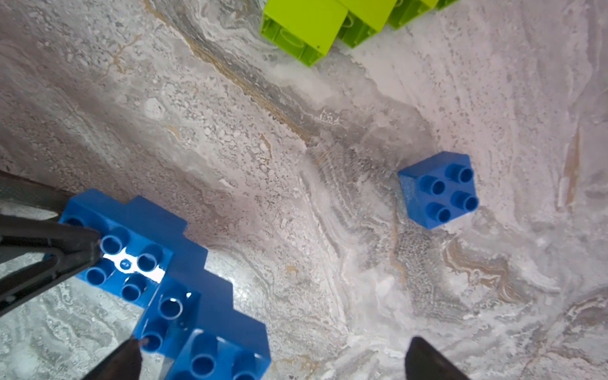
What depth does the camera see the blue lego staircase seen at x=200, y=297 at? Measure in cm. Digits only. 10.3
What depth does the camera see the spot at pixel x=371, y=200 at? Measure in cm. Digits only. 17.9
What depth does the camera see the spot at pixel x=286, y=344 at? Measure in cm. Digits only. 18.9
